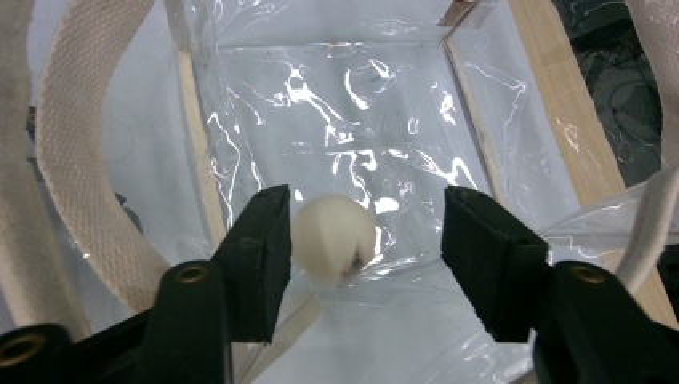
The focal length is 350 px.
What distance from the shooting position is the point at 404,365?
0.256 metres

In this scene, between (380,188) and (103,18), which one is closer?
(103,18)

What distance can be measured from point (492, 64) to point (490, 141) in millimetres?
85

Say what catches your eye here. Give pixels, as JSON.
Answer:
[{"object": "white ball", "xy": [333, 239]}]

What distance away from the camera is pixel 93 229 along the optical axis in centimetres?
10.5

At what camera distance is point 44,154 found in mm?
102

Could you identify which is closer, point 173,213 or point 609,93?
point 173,213

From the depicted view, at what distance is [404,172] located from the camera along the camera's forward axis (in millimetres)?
294

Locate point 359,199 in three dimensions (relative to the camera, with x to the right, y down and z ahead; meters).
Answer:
(0.016, 0.006, 0.277)

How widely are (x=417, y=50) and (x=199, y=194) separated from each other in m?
0.234

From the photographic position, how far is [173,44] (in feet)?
0.864

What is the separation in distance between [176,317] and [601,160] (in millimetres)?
456

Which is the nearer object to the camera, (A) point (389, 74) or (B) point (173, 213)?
(B) point (173, 213)

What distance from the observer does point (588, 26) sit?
1276 millimetres

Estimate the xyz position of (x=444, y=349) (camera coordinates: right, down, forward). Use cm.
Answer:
(8.1, 12.2, 26.6)

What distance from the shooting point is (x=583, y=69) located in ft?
4.274

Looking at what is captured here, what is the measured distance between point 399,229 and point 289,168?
100 mm

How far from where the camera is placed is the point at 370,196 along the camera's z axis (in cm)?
28.1
